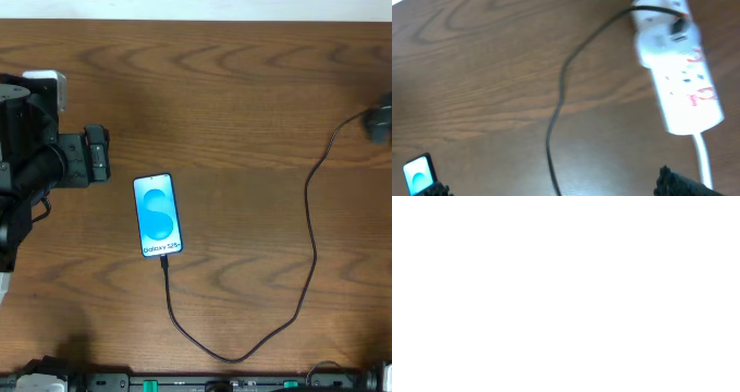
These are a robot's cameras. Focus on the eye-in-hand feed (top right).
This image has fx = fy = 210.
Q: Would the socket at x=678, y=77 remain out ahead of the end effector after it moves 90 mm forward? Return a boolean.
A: true
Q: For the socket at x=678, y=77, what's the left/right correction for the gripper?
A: That's 184 mm right.
